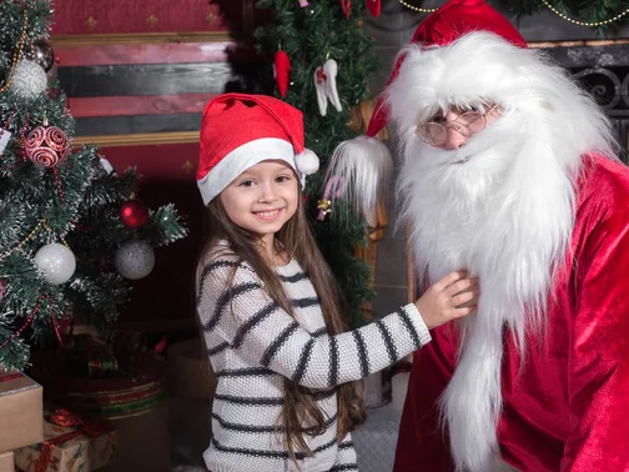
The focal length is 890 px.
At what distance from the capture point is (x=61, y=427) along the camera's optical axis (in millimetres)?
2333

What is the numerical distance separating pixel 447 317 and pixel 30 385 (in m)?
1.08

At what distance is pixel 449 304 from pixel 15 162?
47.2 inches

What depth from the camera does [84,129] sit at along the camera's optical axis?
10.3 ft

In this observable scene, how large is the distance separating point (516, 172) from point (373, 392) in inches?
57.9

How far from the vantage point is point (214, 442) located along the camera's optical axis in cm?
168

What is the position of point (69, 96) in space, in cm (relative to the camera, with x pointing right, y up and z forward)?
(-87, 49, 312)

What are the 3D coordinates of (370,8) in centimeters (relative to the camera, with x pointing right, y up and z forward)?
(16, 68, 263)

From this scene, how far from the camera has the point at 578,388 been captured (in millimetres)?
1404

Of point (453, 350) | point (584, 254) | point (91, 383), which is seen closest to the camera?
point (584, 254)

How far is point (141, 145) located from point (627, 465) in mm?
2277

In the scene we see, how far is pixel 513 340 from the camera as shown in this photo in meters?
1.49

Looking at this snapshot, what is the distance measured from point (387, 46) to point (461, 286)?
1.49 metres

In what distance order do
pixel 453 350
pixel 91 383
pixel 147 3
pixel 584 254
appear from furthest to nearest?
pixel 147 3 → pixel 91 383 → pixel 453 350 → pixel 584 254

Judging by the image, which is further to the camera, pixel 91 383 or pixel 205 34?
pixel 205 34

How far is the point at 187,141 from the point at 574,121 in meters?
1.96

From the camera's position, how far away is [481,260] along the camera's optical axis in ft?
4.80

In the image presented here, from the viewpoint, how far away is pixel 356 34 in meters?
2.68

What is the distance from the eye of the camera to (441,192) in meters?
1.52

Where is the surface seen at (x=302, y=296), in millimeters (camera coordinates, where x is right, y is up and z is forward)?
(-23, -116, 1704)

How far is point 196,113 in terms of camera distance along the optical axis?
3.22 metres

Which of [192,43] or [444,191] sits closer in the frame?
[444,191]

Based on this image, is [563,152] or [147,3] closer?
[563,152]
